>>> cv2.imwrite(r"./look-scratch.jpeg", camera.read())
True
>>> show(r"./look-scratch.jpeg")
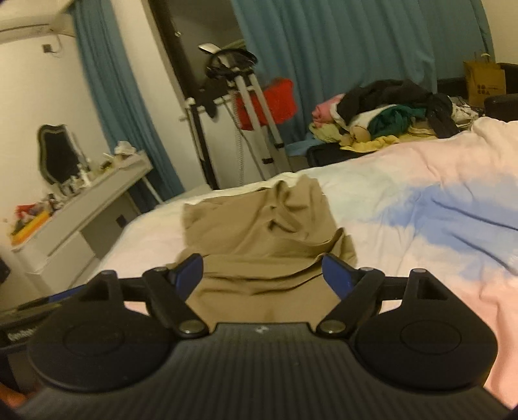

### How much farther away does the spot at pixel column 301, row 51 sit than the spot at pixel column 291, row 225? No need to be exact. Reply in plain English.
841 mm, approximately.

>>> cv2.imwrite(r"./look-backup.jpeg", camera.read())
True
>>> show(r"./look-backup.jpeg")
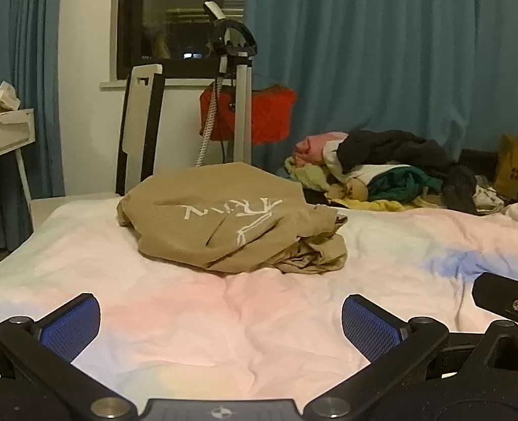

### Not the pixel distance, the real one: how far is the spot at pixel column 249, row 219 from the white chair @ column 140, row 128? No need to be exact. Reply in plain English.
That's roughly 854 mm.

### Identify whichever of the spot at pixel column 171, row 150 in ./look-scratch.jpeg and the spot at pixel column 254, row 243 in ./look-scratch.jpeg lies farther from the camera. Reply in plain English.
The spot at pixel column 171, row 150 in ./look-scratch.jpeg.

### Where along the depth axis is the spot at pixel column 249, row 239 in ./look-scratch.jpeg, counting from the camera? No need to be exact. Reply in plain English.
The camera is 363 mm from the spot at pixel column 249, row 239 in ./look-scratch.jpeg.

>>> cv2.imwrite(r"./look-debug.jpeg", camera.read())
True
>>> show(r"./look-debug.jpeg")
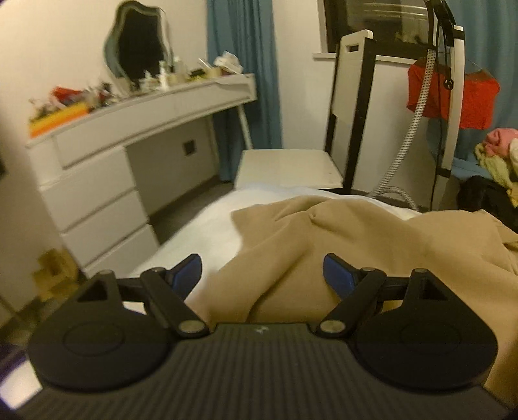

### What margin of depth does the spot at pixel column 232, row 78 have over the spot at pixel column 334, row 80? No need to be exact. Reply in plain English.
Depth difference is 172 mm.

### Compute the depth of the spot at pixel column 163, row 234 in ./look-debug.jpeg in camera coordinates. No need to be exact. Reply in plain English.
Depth: 1254 mm.

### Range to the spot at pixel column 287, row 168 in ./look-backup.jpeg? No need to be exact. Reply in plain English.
I'd say 1572 mm.

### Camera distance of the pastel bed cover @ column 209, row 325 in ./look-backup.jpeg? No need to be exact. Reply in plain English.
405 mm from the camera.

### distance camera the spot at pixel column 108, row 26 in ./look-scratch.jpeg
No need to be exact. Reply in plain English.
1197 mm or so.

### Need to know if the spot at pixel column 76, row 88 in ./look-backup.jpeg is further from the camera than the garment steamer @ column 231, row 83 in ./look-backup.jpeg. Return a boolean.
true

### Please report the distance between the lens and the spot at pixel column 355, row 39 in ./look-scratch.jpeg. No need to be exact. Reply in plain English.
About 1091 mm from the camera.

